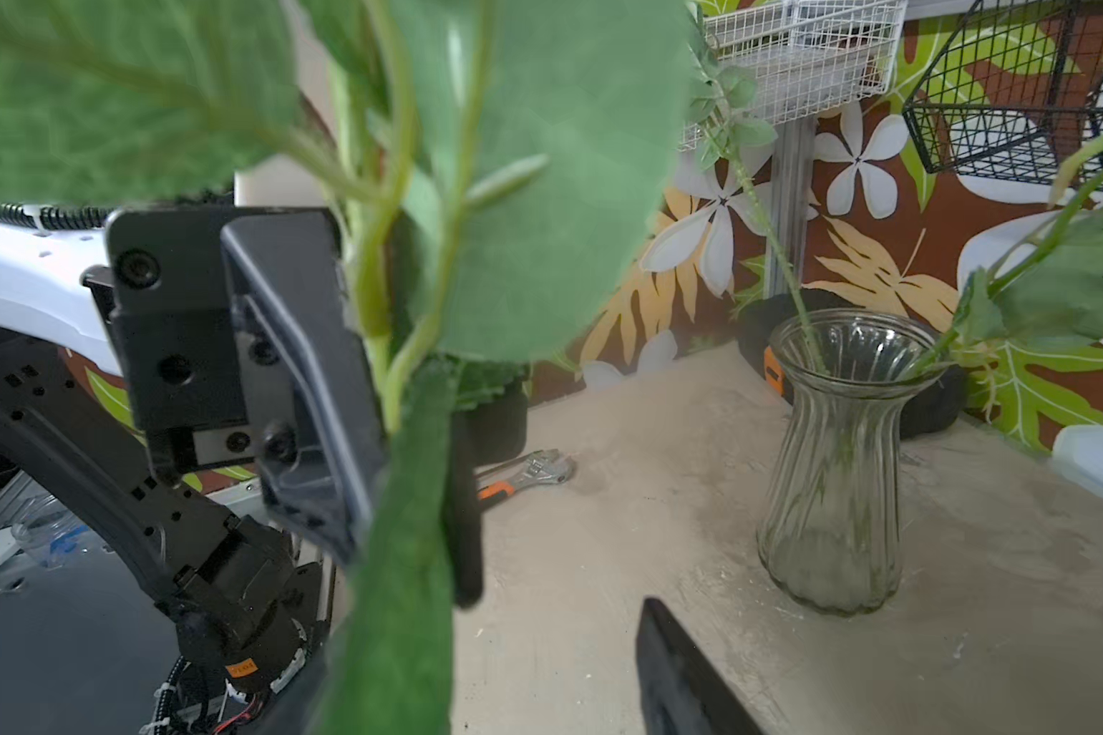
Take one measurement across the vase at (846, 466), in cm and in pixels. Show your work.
Real span ≈ 22.4 cm
Endpoints: (836, 613), (857, 309)
Span in the image = √((857 − 836)² + (613 − 309)²) = 305 px
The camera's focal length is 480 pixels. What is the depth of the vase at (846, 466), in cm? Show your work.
Distance = focal length × real span ÷ span in the image = 480 × 22.4 ÷ 305 = 35.3 cm
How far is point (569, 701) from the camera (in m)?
0.38
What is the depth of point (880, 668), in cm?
35.4
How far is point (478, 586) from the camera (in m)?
0.07
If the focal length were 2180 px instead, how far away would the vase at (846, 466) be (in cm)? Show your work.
Distance = focal length × real span ÷ span in the image = 2180 × 22.4 ÷ 305 = 160.1 cm
